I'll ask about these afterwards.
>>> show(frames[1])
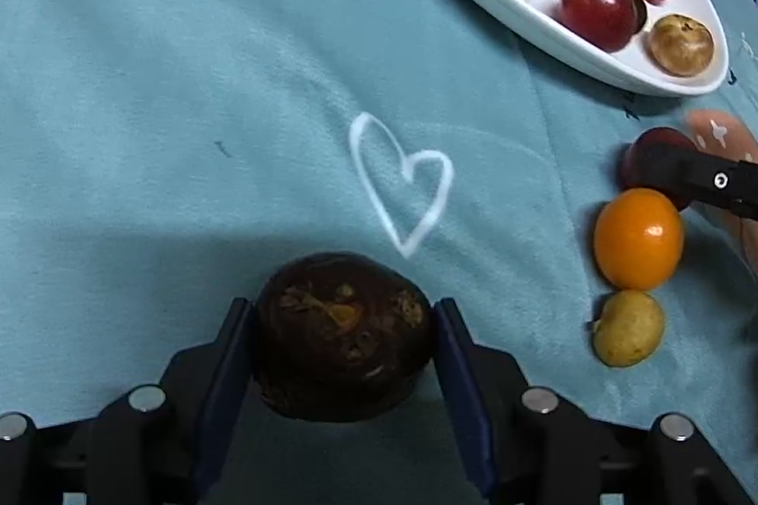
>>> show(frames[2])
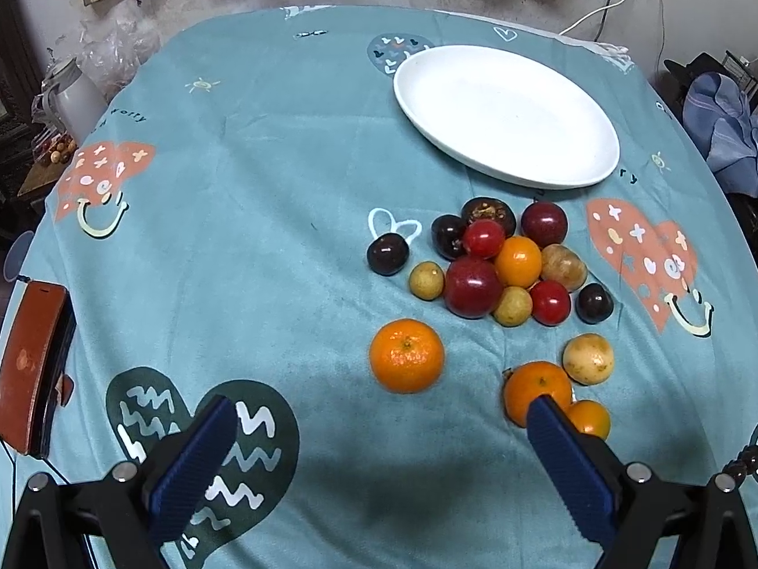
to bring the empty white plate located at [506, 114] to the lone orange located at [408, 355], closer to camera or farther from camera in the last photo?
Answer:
closer
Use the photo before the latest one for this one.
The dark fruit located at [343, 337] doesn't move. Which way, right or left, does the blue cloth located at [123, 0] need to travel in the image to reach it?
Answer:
right
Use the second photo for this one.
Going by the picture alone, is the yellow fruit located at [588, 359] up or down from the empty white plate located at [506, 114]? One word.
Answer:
down
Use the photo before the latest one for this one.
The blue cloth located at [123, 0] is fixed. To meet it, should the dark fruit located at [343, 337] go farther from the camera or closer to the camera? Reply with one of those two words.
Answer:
farther
